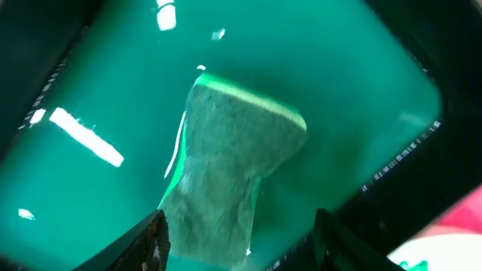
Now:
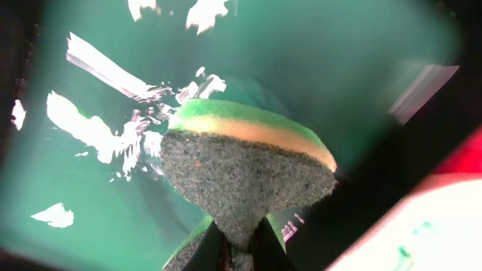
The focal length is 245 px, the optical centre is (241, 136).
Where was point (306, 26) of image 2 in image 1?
[323, 76]
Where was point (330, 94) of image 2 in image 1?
[334, 135]
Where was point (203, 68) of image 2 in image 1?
hidden
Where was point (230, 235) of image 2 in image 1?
moved
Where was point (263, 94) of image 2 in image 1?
hidden
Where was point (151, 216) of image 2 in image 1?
hidden
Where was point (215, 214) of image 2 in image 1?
moved
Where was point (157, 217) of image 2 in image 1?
hidden
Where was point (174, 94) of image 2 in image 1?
hidden
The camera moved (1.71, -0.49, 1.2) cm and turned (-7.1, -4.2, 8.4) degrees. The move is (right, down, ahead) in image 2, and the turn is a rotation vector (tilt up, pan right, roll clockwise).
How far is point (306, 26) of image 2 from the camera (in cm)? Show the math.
Same point in image 1: (323, 76)
Lens distortion: small
Without the rotation = (323, 76) rotated by (7.1, 4.2, -8.4) degrees = (335, 27)
Parallax in x = 335 - 306 = 29 px
Pixels from centre = 335 - 241 = 94 px
Depth = (focal length * move right - pixels from centre * move ahead) / parallax = (245 * 1.71 - 94 * 1.2) / 29 = (418.95 - 112.8) / 29 = 306.15 / 29 = 10.6 cm
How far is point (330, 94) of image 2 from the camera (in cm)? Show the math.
Same point in image 1: (334, 135)
Lens distortion: small
Without the rotation = (334, 135) rotated by (7.1, 4.2, -8.4) degrees = (353, 88)
Parallax in x = 353 - 330 = 23 px
Pixels from centre = 353 - 241 = 112 px
Depth = (focal length * move right - pixels from centre * move ahead) / parallax = (245 * 1.71 - 112 * 1.2) / 23 = (418.95 - 134.4) / 23 = 284.55 / 23 = 12.4 cm
